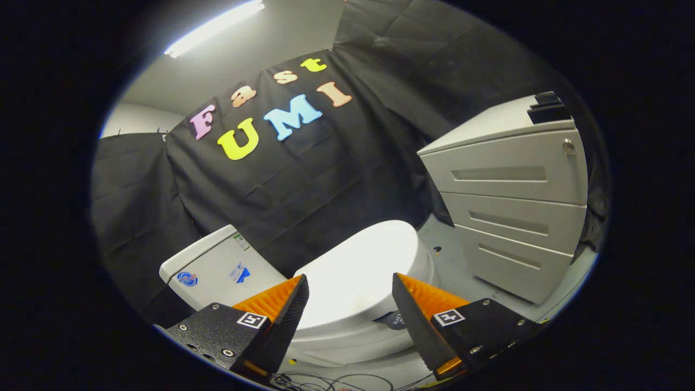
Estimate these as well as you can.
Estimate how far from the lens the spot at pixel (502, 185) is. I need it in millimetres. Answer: 237
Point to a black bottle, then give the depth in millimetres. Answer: not in this picture
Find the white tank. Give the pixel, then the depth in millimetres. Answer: (218, 266), 341 millimetres
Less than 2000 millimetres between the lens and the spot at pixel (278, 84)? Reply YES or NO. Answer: YES
